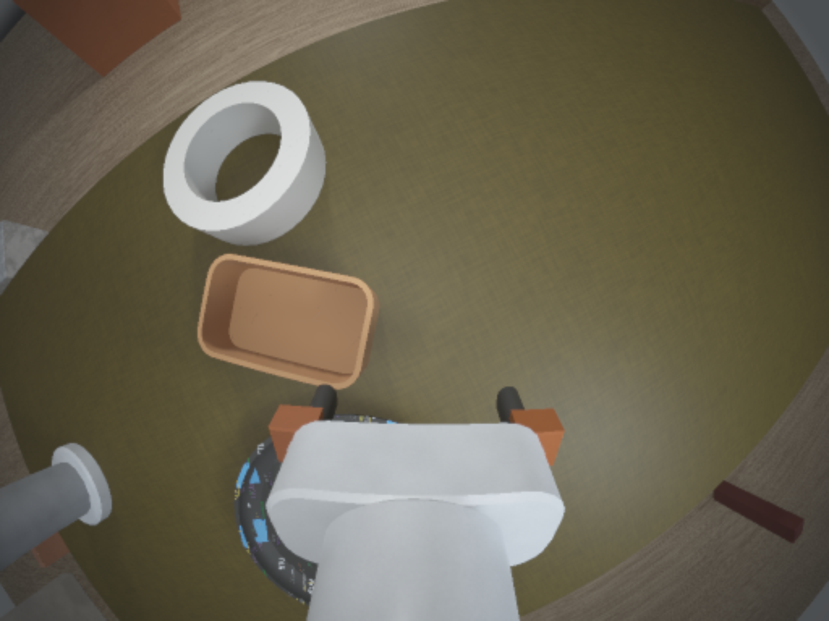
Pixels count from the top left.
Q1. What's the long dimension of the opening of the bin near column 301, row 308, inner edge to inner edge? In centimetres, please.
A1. approximately 10.4 cm

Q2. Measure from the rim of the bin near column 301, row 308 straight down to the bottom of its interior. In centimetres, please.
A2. approximately 3.9 cm

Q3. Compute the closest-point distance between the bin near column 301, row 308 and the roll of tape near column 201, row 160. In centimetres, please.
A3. approximately 1.5 cm

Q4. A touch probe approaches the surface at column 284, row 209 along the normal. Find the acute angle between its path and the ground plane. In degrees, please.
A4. approximately 0°

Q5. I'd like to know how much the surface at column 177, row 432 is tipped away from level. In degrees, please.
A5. approximately 0°

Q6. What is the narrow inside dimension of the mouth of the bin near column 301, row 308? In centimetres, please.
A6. approximately 5.9 cm

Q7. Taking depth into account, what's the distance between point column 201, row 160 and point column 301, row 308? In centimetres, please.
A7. approximately 14.0 cm

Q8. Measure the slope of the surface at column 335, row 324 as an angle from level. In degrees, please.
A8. approximately 0°

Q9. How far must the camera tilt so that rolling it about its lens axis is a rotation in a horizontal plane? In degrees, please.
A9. approximately 2°

